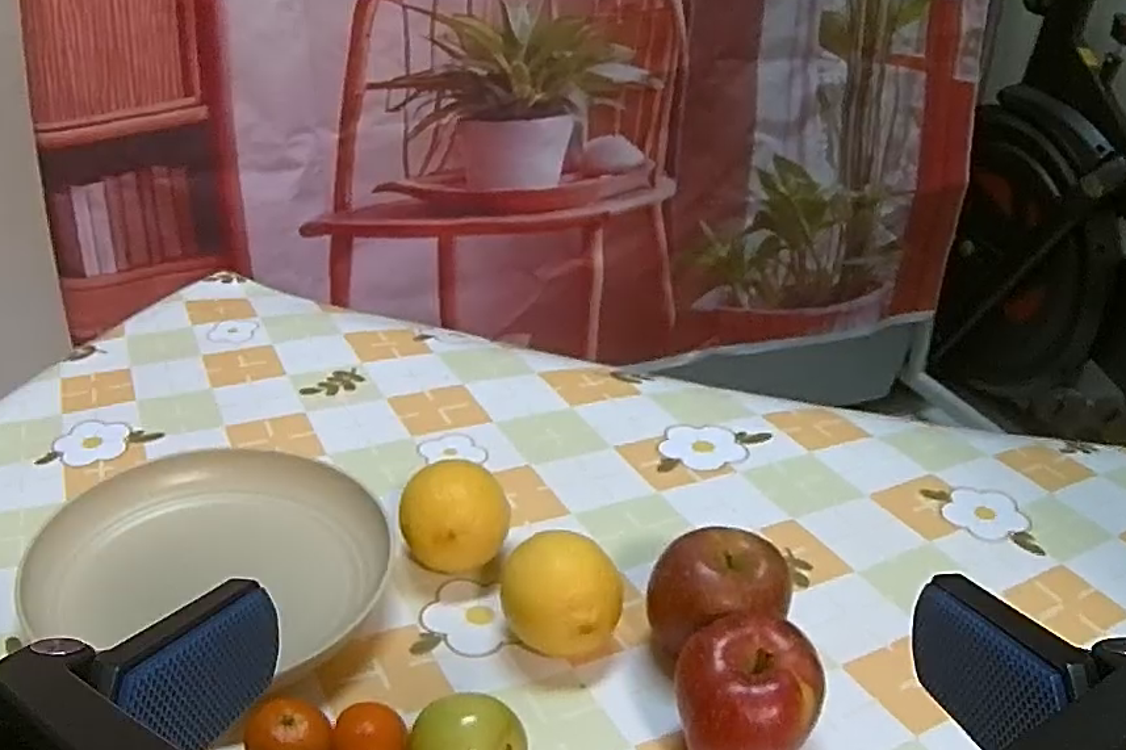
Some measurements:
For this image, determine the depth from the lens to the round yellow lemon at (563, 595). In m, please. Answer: approximately 0.421 metres
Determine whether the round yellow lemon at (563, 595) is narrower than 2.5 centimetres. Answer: no
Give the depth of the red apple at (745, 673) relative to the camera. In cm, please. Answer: approximately 36.8 centimetres
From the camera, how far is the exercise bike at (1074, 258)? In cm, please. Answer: approximately 134.6 centimetres
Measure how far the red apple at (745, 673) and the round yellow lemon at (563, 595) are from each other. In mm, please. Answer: approximately 93 millimetres
